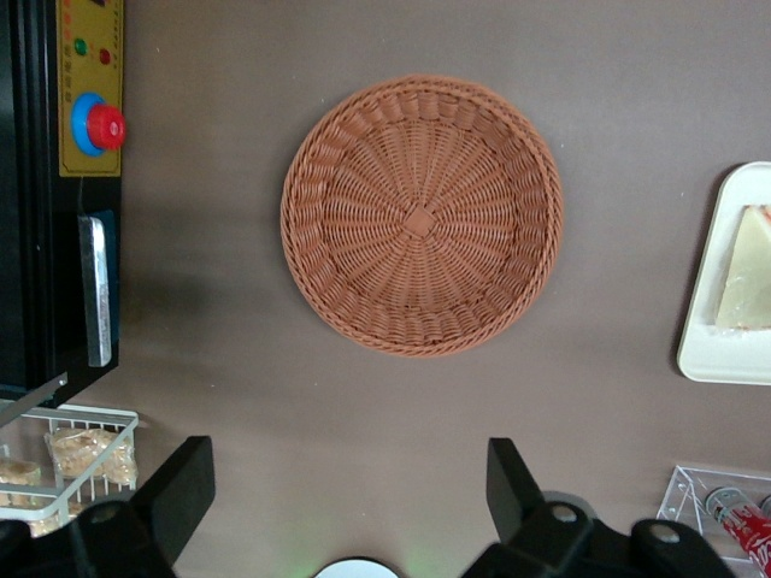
bigger irl out of the red button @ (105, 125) and the round reddish-brown basket @ (422, 204): the round reddish-brown basket
Moving the tray @ (721, 355) over to the red button requires a horizontal shift in the frame to the left.
The side of the image the tray @ (721, 355) must move toward to reach the round reddish-brown basket @ (422, 204) is the left.
